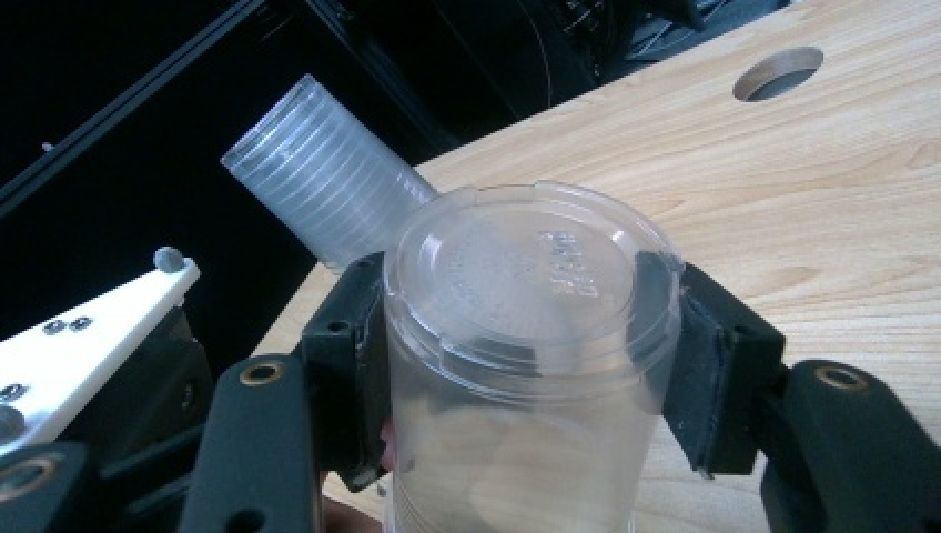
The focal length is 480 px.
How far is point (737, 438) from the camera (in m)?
0.077
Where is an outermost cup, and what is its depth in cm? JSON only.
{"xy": [531, 272], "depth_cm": 9.0}
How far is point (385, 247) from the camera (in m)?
0.195
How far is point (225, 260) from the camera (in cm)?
115.9
